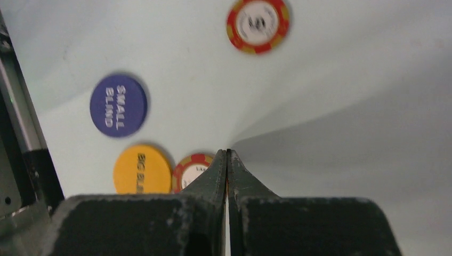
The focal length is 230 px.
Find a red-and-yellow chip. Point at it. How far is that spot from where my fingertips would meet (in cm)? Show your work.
Where the fingertips would meet: at (227, 155), depth: about 14.9 cm
Red-and-yellow chip: at (193, 165), depth: about 15.7 cm
Forward = object depth - fingertip depth = 15.7 - 14.9 = 0.8 cm
Right of the fingertips: about -2.3 cm
Down from the fingertips: about 0.8 cm
Total distance = sqrt(forward^2 + right^2 + down^2) = sqrt(0.8^2 + (-2.3)^2 + 0.8^2) = 2.6 cm
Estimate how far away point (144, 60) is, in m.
0.166
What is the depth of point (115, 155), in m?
0.173
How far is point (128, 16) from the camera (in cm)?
16.8
